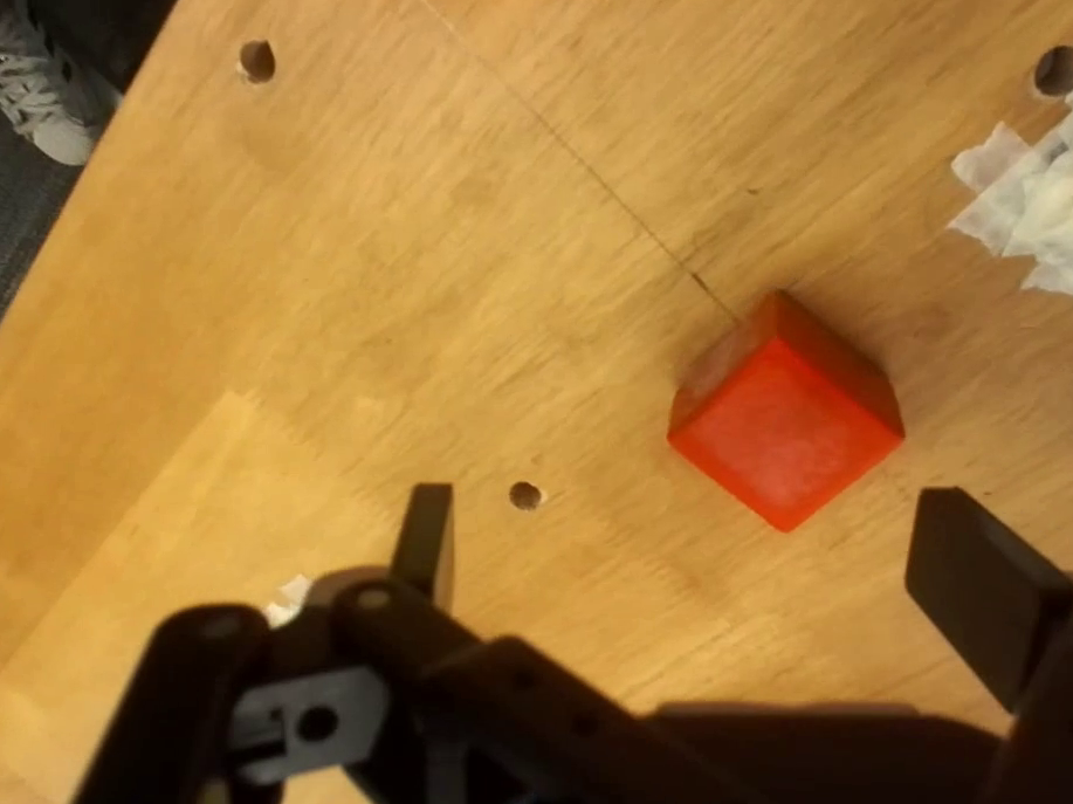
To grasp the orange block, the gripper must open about 45 millimetres.
